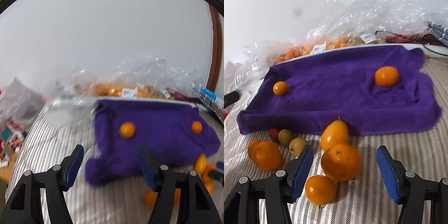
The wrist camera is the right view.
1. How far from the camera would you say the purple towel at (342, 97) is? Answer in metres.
0.225
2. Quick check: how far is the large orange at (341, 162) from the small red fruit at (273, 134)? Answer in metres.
0.132
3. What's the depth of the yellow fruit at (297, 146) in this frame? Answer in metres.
0.158
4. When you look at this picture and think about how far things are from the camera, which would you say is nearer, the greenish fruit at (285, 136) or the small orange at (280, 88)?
greenish fruit
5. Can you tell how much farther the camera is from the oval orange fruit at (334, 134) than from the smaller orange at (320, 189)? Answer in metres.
0.036
